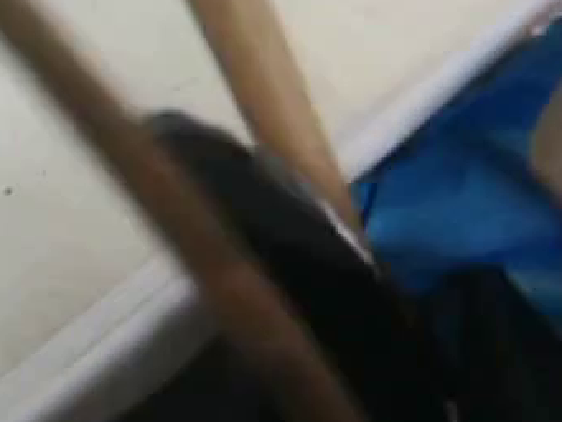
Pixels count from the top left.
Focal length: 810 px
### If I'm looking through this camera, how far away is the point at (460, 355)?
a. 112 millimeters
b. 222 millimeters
a

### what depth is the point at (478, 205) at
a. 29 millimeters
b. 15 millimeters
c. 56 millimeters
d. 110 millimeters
d

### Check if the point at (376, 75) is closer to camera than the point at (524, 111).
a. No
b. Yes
a

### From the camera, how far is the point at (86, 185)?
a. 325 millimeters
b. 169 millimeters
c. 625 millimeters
b

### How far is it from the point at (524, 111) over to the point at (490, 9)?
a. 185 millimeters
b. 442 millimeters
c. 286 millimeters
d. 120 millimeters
d

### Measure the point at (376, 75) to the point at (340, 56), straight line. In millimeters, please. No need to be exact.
11 millimeters.

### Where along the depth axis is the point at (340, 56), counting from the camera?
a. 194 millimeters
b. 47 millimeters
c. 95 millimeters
a

